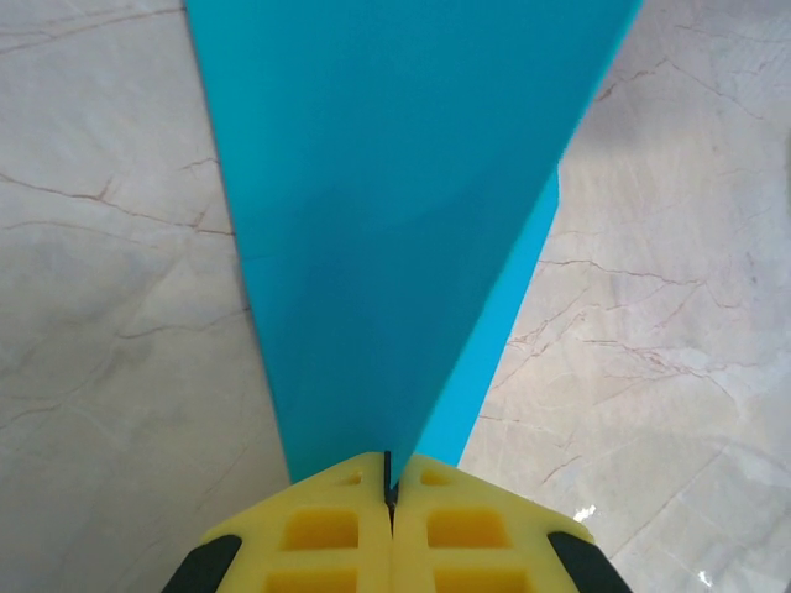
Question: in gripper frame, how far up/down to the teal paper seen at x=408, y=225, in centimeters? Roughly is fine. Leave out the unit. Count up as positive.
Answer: 5

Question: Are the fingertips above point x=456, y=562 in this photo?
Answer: yes

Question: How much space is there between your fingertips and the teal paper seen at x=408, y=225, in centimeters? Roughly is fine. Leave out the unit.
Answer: 5

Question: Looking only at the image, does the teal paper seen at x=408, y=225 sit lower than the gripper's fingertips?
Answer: no

